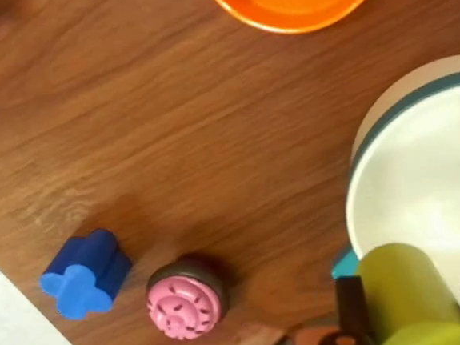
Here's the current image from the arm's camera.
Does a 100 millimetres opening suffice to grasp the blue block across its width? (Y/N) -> Y
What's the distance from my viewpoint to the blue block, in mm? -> 335 millimetres
